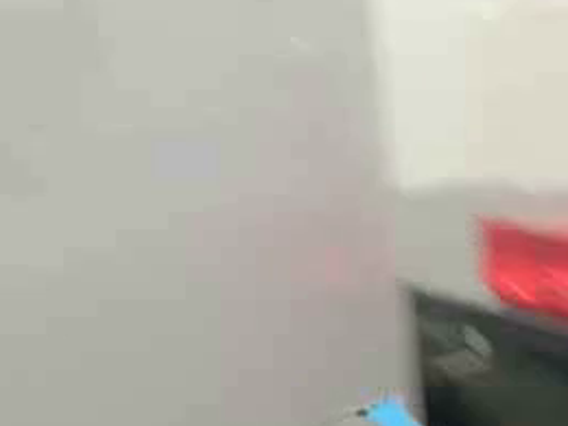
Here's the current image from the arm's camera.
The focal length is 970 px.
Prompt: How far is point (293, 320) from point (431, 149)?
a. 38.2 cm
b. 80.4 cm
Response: b.

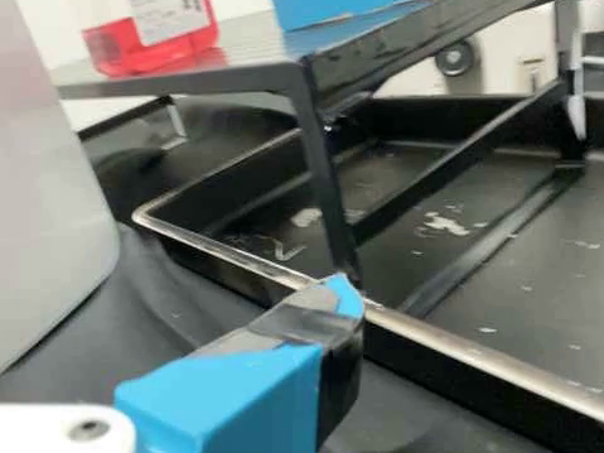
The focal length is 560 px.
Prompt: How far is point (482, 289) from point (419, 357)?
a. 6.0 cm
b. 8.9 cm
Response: b.

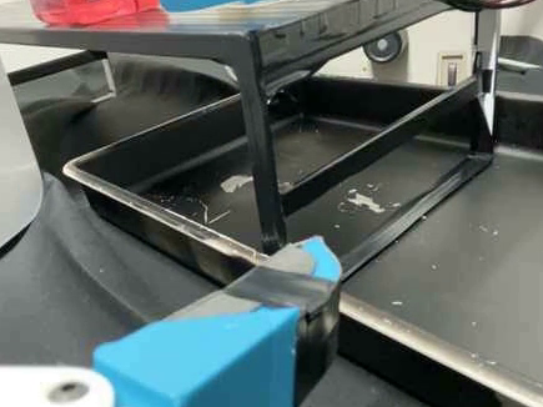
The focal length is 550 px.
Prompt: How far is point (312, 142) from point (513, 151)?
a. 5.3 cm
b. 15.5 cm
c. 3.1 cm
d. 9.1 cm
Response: b.

